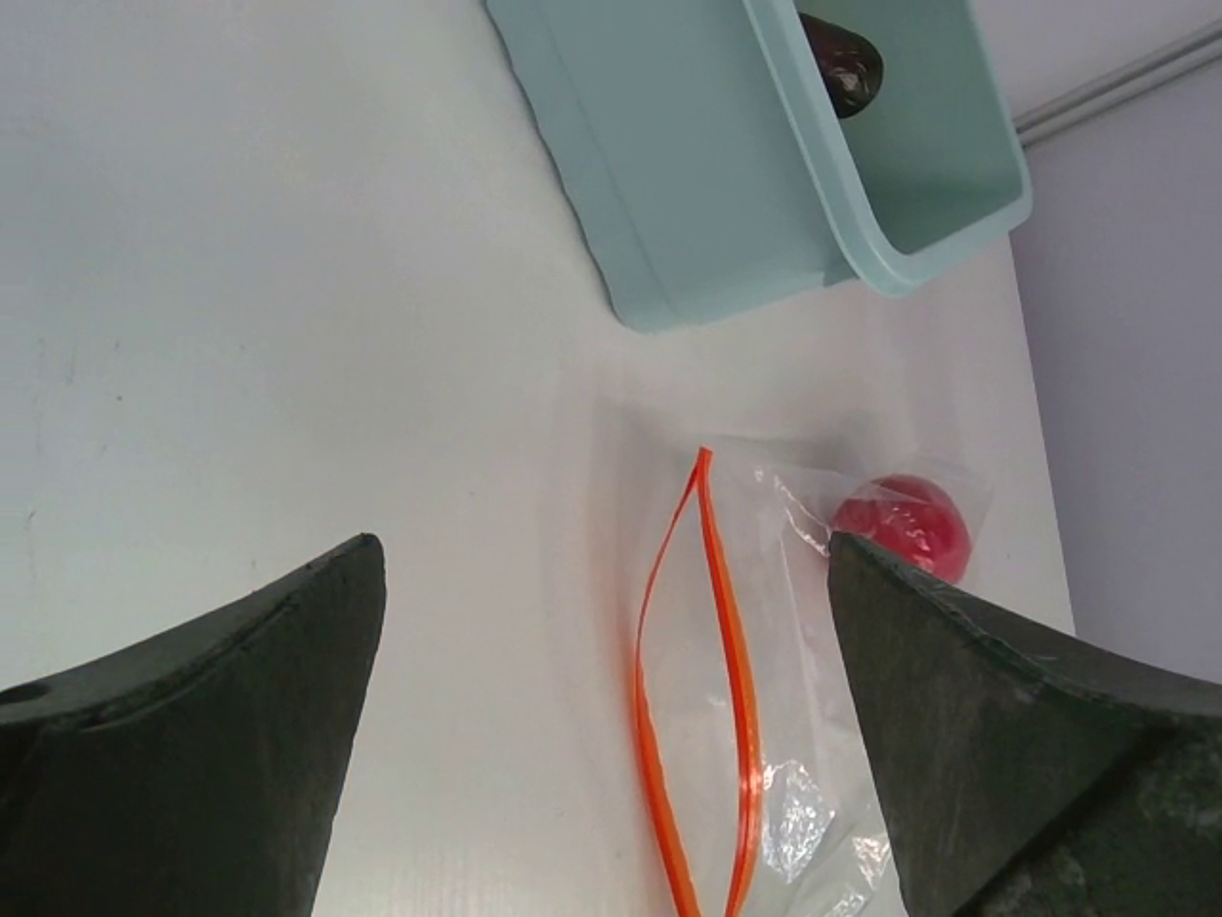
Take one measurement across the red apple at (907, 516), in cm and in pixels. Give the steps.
Real size ≈ 7.3 cm
Endpoints: (856, 492), (970, 546)
Size in the image = √((970 - 856)² + (546 - 492)²) = 126 px
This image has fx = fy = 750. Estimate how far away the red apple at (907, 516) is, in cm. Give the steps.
Depth = focal length · real size / size in the image = 750 · 7.3 / 126 = 43.5 cm
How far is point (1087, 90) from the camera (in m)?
0.78
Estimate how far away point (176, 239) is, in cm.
23.8
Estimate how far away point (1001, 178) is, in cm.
38.9
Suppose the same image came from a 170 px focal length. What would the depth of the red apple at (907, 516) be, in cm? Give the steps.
Depth = focal length · real size / size in the image = 170 · 7.3 / 126 = 9.8 cm
